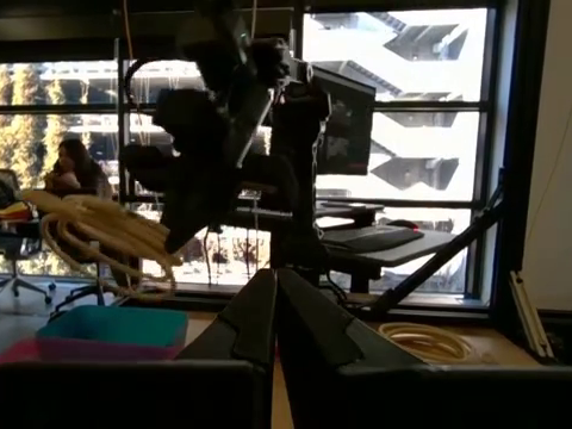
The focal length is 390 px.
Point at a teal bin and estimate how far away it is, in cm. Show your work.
Pixel: (117, 325)
Opposite edges: (51, 320), (186, 330)
Size in pixels = √((186 - 51)² + (330 - 320)²) = 135 px
Real size ≈ 19.8 cm
Depth = focal length × real size / size in pixels = 390 × 19.8 / 135 = 57.2 cm
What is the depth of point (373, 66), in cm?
323.3
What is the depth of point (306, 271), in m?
0.742
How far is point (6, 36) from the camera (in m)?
3.444
